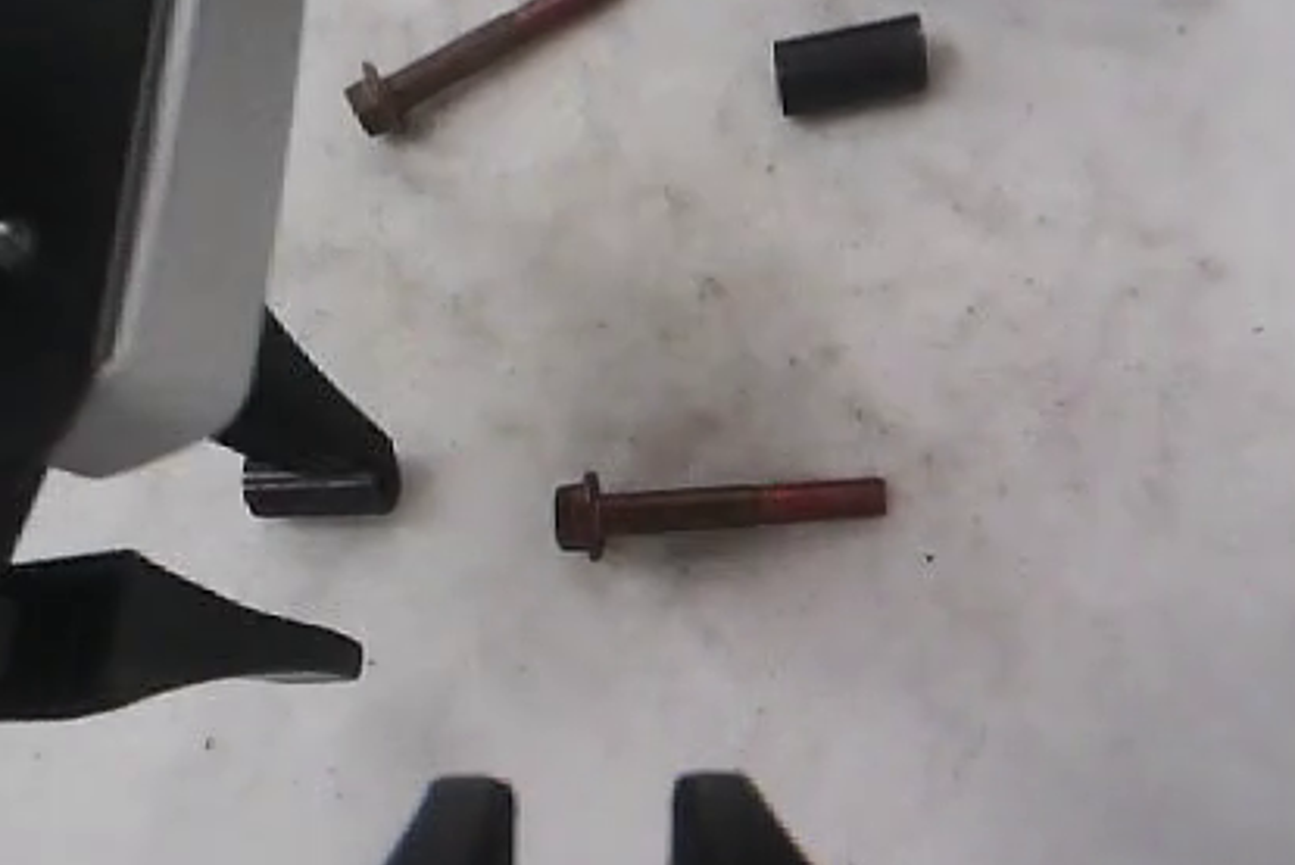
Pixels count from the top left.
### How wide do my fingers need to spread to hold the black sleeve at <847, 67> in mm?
18

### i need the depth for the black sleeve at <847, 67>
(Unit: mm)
346

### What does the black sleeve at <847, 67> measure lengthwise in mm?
34

